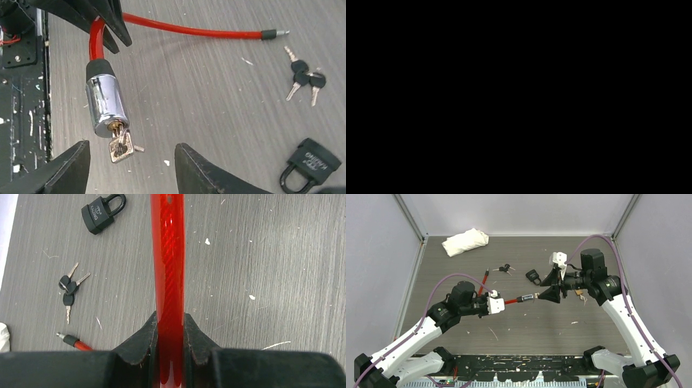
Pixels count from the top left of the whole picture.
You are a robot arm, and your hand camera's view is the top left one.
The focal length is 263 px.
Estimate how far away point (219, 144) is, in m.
0.43
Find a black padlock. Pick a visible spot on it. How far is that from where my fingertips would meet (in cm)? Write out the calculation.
Where the fingertips would meet: at (131, 147), depth ≈ 14.9 cm
Black padlock: at (309, 165), depth ≈ 38.3 cm
Ahead = object depth - fingertip depth = 38.3 - 14.9 = 23.4 cm
Right of the fingertips ≈ 25.9 cm
Down from the fingertips ≈ 5.5 cm
Distance = sqrt(ahead^2 + right^2 + down^2) = sqrt(23.4^2 + 25.9^2 + 5.5^2) = 35.3 cm
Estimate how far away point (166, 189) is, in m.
0.41
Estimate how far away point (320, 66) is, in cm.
46.5
